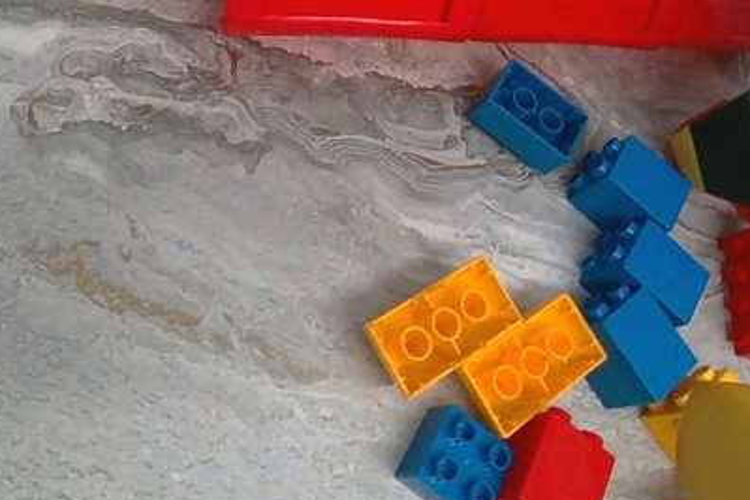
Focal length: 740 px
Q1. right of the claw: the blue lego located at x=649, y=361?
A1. yes

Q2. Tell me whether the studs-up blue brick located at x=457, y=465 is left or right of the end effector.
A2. right

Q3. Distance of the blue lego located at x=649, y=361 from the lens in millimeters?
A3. 305

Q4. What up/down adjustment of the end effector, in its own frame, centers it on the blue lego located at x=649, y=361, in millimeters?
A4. 139 down

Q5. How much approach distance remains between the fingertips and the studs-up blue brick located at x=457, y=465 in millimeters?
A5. 126

